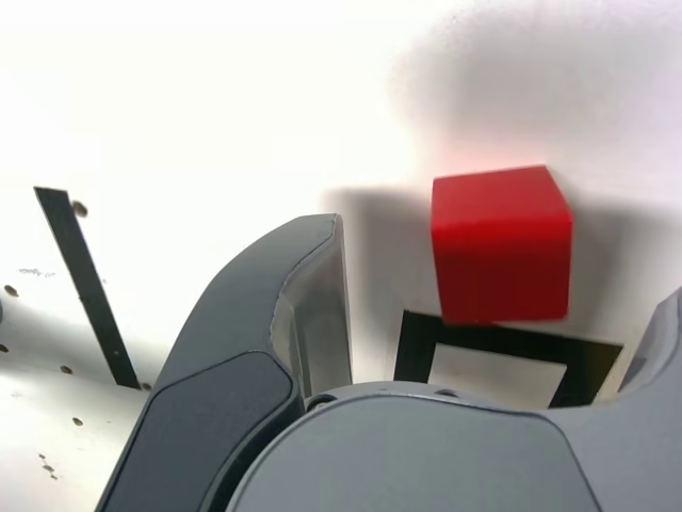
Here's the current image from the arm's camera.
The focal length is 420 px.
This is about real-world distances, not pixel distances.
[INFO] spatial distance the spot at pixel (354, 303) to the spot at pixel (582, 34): 0.14 m
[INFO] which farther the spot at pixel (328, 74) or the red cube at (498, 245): The spot at pixel (328, 74)
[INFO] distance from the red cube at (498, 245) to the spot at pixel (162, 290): 0.18 m
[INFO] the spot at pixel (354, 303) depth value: 0.20 m
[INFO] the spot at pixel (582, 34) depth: 0.13 m
